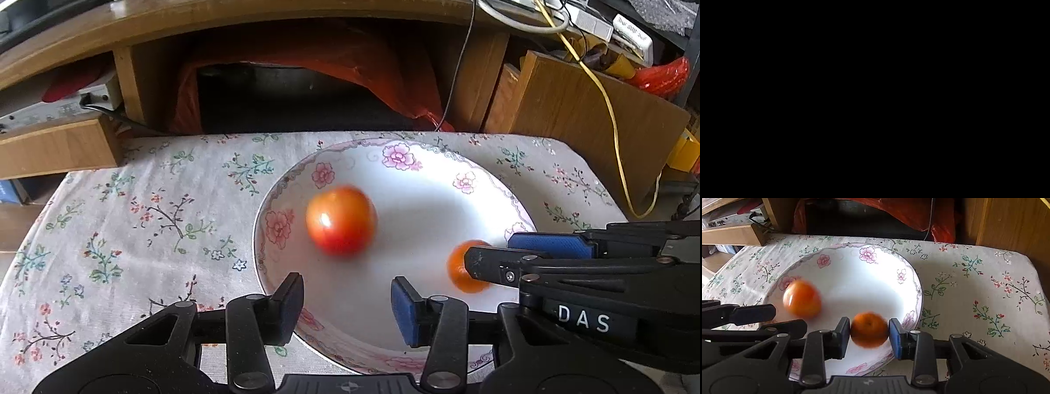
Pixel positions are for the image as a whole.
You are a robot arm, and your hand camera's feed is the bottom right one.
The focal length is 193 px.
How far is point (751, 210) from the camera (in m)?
0.38
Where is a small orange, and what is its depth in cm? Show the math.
Location: (870, 330)
Edges: (869, 311), (869, 348)
Size in pixels = 348 - 311 = 37 px
Physical size ~ 2.7 cm
Depth = focal length * physical size / size in pixels = 193 * 2.7 / 37 = 14.1 cm
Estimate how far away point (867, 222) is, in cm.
39.7
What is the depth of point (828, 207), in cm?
40.4
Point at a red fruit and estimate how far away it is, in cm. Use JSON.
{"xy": [802, 302], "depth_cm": 19.3}
